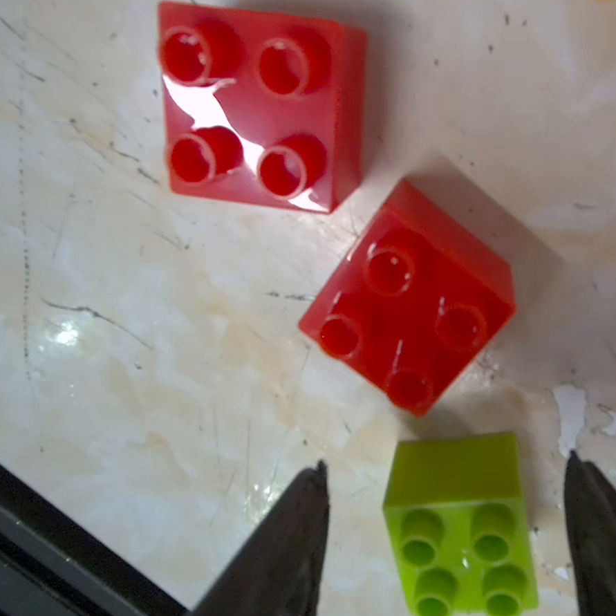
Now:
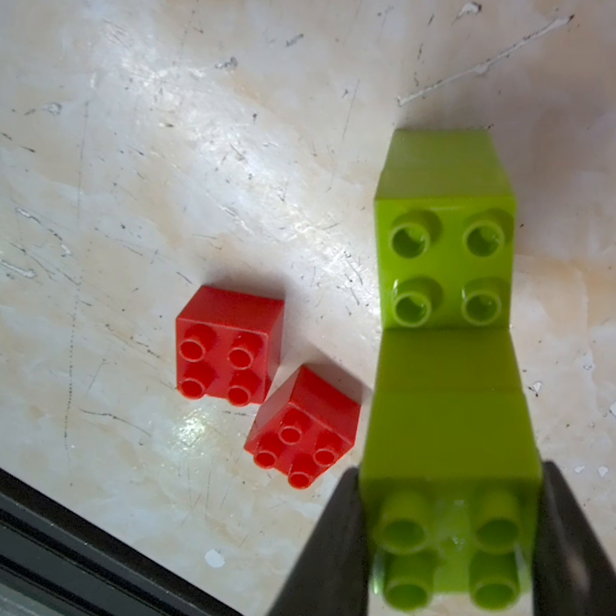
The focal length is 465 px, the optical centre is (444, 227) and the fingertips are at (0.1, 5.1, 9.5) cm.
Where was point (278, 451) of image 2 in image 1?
[365, 316]
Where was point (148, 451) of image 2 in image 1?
[151, 380]
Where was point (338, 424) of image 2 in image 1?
[479, 265]
